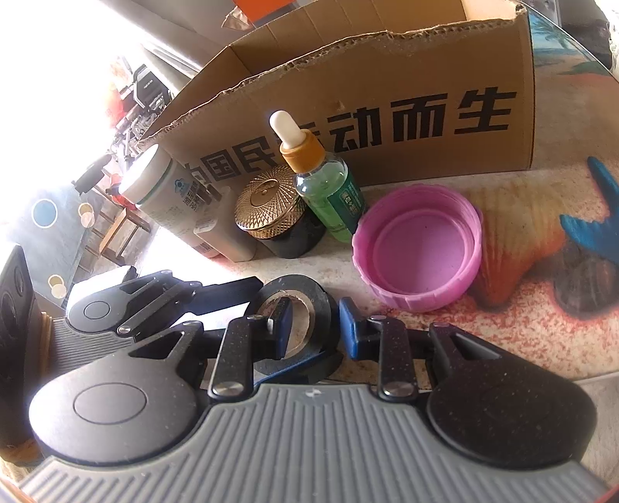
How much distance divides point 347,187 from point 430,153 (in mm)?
61

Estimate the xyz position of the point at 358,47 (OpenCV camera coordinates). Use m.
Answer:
(0.022, -0.092, 0.118)

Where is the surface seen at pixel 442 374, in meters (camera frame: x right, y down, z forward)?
(0.034, 0.036, 0.064)

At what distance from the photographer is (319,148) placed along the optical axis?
14.9 cm

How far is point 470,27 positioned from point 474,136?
0.233 feet

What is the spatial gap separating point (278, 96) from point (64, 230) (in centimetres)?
232.5

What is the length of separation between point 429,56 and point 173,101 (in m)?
0.26

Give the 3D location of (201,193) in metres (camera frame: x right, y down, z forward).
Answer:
(-0.095, -0.037, 0.232)

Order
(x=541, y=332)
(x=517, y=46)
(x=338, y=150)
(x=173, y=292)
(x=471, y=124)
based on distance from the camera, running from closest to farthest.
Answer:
(x=517, y=46), (x=541, y=332), (x=471, y=124), (x=173, y=292), (x=338, y=150)

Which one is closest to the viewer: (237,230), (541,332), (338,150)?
(541,332)

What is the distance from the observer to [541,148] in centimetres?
15.6

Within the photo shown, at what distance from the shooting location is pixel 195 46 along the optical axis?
1.06 m

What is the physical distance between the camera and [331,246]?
0.668 ft

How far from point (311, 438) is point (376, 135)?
165 mm

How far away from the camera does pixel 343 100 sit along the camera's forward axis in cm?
15.1

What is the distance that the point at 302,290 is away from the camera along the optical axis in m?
0.16

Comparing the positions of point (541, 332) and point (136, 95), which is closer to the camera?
point (541, 332)

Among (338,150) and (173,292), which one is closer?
(173,292)

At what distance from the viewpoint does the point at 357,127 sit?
0.546 ft

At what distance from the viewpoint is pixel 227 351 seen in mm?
72

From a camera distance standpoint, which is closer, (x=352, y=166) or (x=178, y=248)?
(x=352, y=166)

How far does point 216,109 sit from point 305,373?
0.549 feet

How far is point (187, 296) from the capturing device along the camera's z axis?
16.8cm
